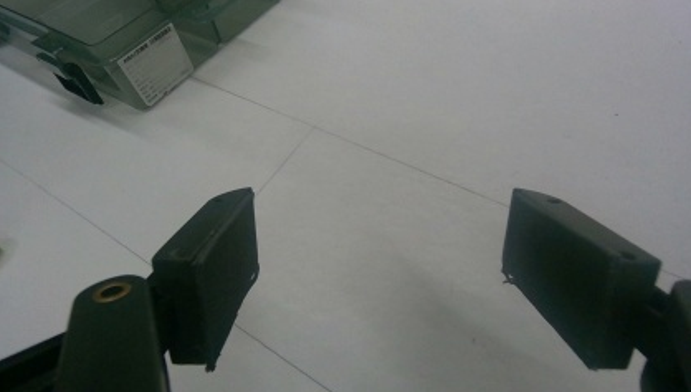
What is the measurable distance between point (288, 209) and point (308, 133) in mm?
43

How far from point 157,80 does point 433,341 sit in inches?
7.15

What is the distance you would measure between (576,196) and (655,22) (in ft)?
0.462

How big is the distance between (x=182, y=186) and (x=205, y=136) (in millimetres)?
30

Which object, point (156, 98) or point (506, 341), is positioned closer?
point (506, 341)

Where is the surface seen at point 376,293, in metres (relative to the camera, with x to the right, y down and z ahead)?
(0.011, 0.036, 0.133)

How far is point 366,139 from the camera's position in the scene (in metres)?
0.172

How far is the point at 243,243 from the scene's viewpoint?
3.42 inches

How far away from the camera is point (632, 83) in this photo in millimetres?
180

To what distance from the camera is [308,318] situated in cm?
13.0

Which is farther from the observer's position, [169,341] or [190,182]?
[190,182]

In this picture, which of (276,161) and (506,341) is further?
(276,161)

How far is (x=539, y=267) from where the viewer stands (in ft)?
0.270

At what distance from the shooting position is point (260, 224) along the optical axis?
0.152 m

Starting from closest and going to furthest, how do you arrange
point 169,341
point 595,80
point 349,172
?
point 169,341 < point 349,172 < point 595,80

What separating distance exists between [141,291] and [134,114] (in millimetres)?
162

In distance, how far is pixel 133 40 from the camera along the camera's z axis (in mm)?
169

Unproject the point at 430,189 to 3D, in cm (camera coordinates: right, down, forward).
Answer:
(3.7, -0.3, 15.5)

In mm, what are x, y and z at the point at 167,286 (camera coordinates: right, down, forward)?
(-33, 17, 66)

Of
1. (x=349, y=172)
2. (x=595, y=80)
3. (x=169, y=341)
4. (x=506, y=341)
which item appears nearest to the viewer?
(x=169, y=341)

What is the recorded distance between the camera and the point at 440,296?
130 mm

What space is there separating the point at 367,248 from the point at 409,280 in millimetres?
20

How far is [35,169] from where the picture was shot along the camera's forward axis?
0.579 feet
